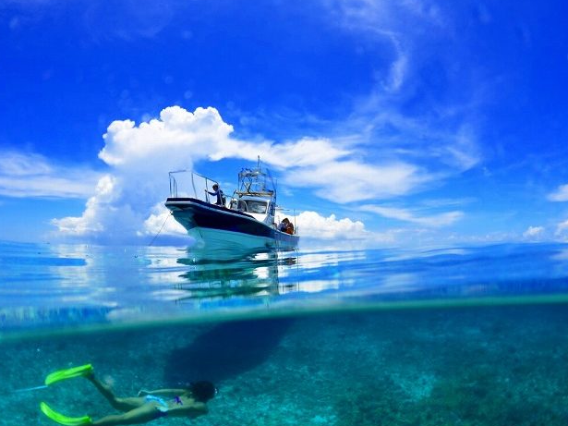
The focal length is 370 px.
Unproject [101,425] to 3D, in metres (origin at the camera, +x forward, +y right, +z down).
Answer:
(7.57, -3.65, 4.27)

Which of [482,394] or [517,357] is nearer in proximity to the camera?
[482,394]

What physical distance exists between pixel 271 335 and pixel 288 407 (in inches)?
248

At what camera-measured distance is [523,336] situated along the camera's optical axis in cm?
1851

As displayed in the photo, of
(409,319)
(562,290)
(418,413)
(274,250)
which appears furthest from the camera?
(274,250)

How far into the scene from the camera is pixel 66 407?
12842 millimetres

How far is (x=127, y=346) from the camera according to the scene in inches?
754

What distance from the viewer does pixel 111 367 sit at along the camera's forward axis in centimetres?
1579

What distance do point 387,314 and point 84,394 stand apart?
12802 mm

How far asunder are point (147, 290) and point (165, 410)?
18.1ft

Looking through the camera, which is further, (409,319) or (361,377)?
(409,319)

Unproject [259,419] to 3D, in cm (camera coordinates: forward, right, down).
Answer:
(1230, -78, 689)

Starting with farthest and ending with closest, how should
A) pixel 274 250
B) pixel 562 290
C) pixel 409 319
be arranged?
pixel 274 250 → pixel 409 319 → pixel 562 290

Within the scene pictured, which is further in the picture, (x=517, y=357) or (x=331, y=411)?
(x=517, y=357)

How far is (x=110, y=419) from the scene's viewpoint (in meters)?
7.57

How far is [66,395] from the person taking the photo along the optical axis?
13.2m

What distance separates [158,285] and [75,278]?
3.16m

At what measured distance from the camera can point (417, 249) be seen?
71.5 feet

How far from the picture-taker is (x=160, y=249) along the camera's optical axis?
30.3 m

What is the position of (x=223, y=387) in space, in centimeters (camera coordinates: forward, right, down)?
(1381, -224, 650)

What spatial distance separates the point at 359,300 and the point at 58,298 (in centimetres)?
1079

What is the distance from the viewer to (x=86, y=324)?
15.2m

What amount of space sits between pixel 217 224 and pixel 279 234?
8.05 m
